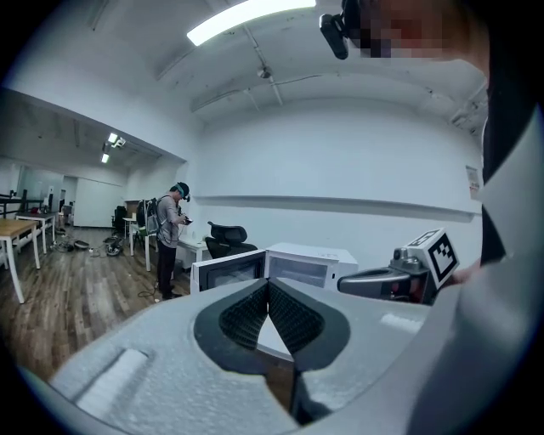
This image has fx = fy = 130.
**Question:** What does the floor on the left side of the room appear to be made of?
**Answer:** The floor appears to be made of wood or wood-look planks.

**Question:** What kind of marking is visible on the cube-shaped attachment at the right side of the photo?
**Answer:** It bears a black-and-white square marker pattern.

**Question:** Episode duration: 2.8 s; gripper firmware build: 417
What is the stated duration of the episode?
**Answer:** The stated duration of the episode is 2.8 s.

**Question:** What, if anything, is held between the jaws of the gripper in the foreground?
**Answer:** Nothing.

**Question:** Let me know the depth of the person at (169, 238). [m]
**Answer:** About 1.30 meters from the camera.

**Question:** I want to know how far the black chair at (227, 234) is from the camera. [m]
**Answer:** Somewhere near 0.99 meters.

